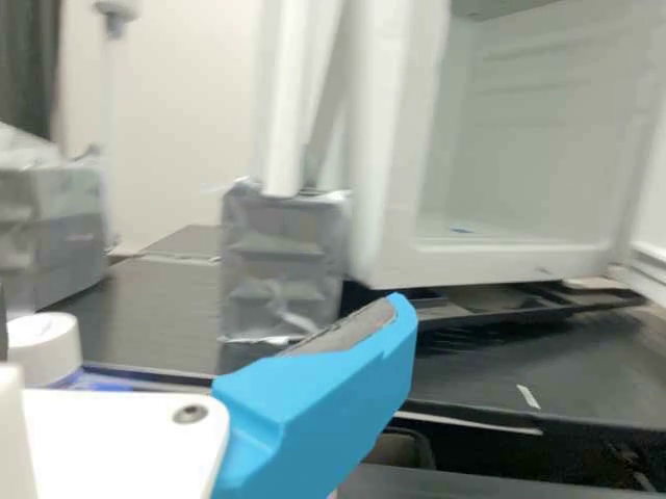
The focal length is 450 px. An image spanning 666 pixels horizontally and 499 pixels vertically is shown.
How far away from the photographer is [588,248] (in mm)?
490

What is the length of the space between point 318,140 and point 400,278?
0.166m

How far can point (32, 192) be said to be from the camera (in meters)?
0.345

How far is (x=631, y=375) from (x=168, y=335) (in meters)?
0.352

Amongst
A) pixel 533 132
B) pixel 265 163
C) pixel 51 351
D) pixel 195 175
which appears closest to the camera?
pixel 51 351

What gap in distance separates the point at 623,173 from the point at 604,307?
0.150 metres

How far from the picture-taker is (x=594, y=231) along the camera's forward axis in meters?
0.515

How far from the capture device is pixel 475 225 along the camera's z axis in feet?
1.875

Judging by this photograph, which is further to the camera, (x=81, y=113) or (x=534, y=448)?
(x=81, y=113)

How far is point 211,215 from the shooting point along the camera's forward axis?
1.302 metres

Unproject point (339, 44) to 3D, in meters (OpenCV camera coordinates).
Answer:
(0.002, -0.178, 0.395)

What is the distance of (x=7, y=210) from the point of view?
340 mm

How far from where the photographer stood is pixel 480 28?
0.683m

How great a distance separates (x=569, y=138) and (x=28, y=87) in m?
1.283

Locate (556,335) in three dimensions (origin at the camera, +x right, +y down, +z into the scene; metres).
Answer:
(0.197, 0.078, 0.412)

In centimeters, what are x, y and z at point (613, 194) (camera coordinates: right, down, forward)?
(30.0, -5.9, 49.9)

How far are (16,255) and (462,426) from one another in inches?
13.52

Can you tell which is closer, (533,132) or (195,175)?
(533,132)

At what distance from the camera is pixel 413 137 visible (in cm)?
34.4

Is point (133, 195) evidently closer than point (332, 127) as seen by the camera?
No

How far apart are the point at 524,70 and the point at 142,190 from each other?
3.418ft

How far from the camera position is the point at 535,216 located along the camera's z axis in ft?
1.924

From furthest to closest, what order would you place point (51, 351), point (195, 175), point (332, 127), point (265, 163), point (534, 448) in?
point (195, 175)
point (332, 127)
point (265, 163)
point (534, 448)
point (51, 351)
